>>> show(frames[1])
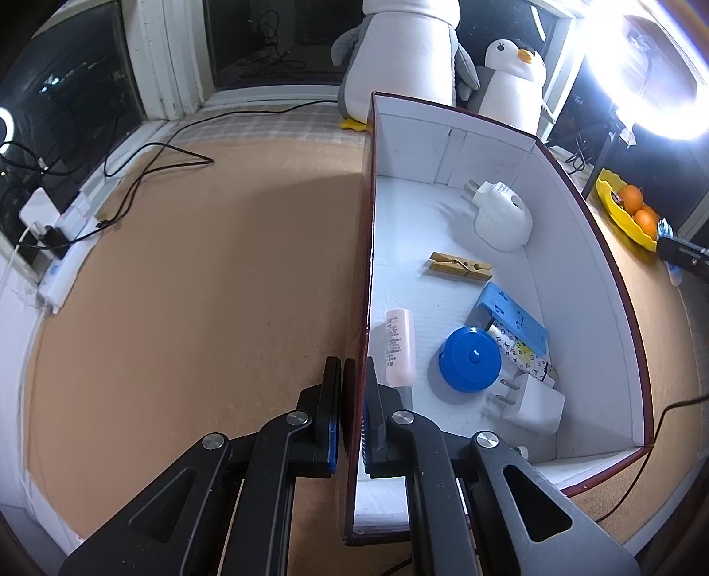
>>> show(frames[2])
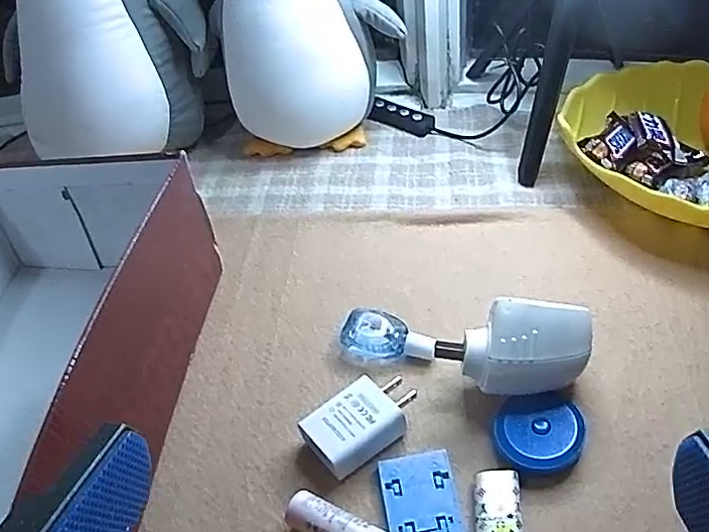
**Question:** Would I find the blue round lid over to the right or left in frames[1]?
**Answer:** Right

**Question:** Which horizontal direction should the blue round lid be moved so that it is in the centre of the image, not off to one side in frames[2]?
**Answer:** Left

